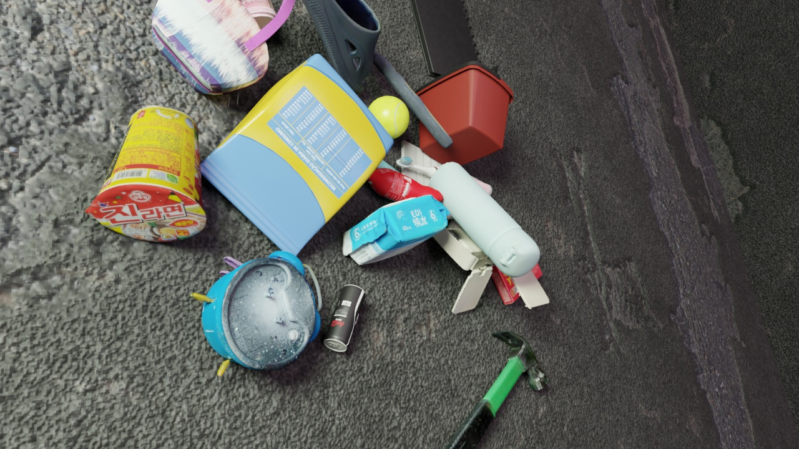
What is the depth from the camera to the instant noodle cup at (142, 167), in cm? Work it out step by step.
Edge pixels: (151, 106), (151, 242)
Physical span across the line of sight: about 13.6 cm
Span in pixels = 242 - 106 = 136 px
Focal length: about 570 px
Distance from the camera = focal length * physical span / span in pixels = 570 * 13.6 / 136 = 57.0 cm
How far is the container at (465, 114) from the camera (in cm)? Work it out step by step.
Edge pixels: (464, 66), (464, 164)
Physical span across the line of sight: about 16.6 cm
Span in pixels = 164 - 66 = 98 px
Distance from the camera = focal length * physical span / span in pixels = 570 * 16.6 / 98 = 96.6 cm
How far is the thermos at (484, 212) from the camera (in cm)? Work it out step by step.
Edge pixels: (436, 170), (531, 270)
Physical span across the line of sight: about 20.7 cm
Span in pixels = sqrt((531 - 436)^2 + (270 - 170)^2) = 138 px
Distance from the camera = focal length * physical span / span in pixels = 570 * 20.7 / 138 = 85.5 cm
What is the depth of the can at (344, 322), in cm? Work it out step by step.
Edge pixels: (356, 285), (333, 351)
Physical span across the line of sight: about 8.7 cm
Span in pixels = sqrt((356 - 333)^2 + (351 - 285)^2) = 70 px
Distance from the camera = focal length * physical span / span in pixels = 570 * 8.7 / 70 = 70.8 cm
